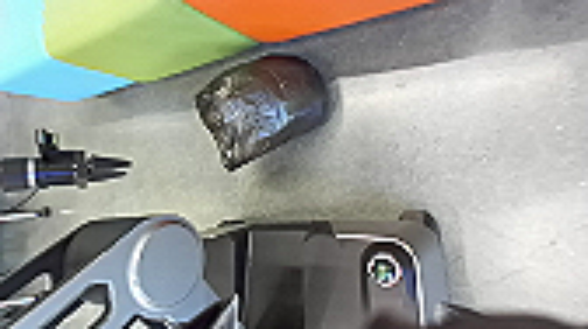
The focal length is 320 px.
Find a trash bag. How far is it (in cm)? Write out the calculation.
Location: (260, 103)
Endpoints: (243, 63), (282, 141)
Span in pixels = sqrt((282 - 243)^2 + (141 - 63)^2) = 87 px
Actual span: about 23.0 cm
Distance = focal length * actual span / span in pixels = 320 * 23.0 / 87 = 84.6 cm
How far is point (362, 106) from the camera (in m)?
0.873
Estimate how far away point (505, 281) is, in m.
0.690
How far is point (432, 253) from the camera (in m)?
0.582
